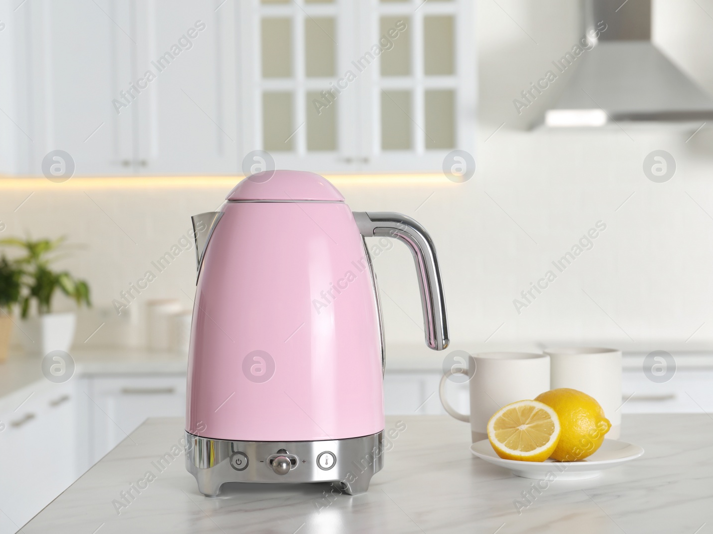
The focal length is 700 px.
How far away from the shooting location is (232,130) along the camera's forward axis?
2338 mm

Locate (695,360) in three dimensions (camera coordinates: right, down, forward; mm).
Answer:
(1038, 287, 2148)

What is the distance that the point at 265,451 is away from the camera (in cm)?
68

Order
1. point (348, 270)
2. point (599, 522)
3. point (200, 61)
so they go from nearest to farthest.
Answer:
point (599, 522), point (348, 270), point (200, 61)

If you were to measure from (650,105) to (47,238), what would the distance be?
7.06 ft

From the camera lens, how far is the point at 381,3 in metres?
2.34

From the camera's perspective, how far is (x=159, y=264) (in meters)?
2.62

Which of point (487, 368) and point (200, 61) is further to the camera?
point (200, 61)

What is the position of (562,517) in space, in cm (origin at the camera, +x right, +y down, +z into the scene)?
(19, 23, 63)

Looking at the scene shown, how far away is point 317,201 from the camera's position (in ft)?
2.44

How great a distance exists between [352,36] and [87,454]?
5.20ft

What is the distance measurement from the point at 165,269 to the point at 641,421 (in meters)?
1.96

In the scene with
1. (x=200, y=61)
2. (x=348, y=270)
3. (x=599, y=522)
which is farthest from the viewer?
(x=200, y=61)

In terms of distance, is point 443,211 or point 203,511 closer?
point 203,511

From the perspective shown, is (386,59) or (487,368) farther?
(386,59)

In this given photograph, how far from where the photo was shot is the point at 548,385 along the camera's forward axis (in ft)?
2.79

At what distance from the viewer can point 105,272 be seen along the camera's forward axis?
2.62 metres

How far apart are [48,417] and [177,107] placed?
1.05 m

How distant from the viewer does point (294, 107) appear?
2352mm

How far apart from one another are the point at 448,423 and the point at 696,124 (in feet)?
5.48

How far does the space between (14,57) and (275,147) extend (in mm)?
917

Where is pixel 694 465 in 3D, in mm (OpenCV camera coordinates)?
(385, 226, 798)

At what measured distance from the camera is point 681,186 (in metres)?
2.60
